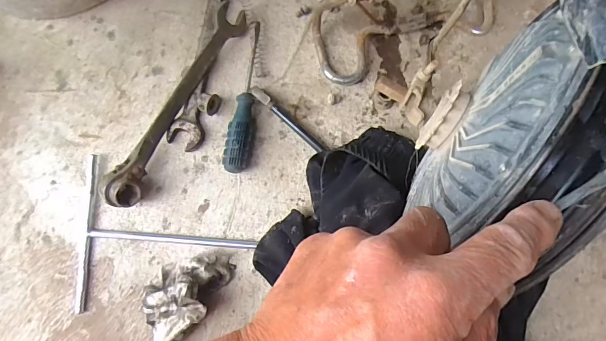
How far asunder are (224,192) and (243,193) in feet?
0.077

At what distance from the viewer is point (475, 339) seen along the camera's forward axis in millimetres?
154

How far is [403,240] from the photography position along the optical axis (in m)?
0.157

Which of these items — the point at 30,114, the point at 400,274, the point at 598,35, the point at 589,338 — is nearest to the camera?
the point at 400,274

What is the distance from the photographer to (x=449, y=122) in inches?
11.95

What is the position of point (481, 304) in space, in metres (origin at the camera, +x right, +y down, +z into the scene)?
(0.067, 0.051, 0.139)

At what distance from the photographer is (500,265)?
0.144 m

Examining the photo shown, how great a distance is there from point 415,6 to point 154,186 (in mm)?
418

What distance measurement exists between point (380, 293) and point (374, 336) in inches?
0.60

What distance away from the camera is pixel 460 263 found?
0.142 metres

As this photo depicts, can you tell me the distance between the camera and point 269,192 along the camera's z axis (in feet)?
1.476

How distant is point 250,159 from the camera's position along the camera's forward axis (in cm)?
45.7

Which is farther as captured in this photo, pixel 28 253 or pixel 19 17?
pixel 19 17

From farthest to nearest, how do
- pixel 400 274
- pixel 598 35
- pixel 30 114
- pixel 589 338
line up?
pixel 30 114 > pixel 589 338 > pixel 598 35 > pixel 400 274

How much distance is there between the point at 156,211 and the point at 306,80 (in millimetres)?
250

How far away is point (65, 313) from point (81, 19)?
0.382 metres

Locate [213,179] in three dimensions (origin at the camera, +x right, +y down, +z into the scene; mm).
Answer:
(-109, 11, 453)

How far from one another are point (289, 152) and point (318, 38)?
15.7 cm

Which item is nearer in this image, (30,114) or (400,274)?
(400,274)

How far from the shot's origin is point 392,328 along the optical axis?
131 millimetres

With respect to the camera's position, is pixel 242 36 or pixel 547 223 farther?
pixel 242 36

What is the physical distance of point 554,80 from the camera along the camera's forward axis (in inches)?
8.88

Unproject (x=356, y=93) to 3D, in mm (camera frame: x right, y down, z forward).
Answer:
(69, -100, 478)
